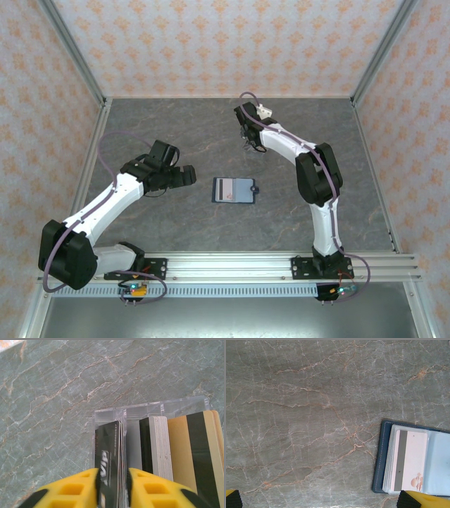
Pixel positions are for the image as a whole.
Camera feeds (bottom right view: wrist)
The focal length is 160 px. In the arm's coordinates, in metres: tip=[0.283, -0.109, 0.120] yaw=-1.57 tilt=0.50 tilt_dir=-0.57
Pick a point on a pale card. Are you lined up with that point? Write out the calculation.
Pale card: pixel (410, 460)
Where the gripper would land: (295, 463)
Gap right in the image ≈ 0.164 m
Gap up in the image ≈ -0.004 m
Image right, in the arm's axes = (cos(yaw), sin(yaw)) = (cos(-1.57), sin(-1.57)) = (0.001, -1.000)
Image up, in the arm's axes = (-sin(yaw), cos(yaw)) = (1.000, 0.001)
Move = gap right × image right + gap up × image up = 0.164 × (0.001, -1.000) + (-0.004) × (1.000, 0.001) = (-0.004, -0.164) m
Target = tip + move = (0.283, -0.109) + (-0.004, -0.164) = (0.279, -0.273) m
Distance to move = √((-0.004)² + (-0.164)²) = 0.164 m
Lined up (within 0.02 m)? 0.164 ≥ 0.02, so no
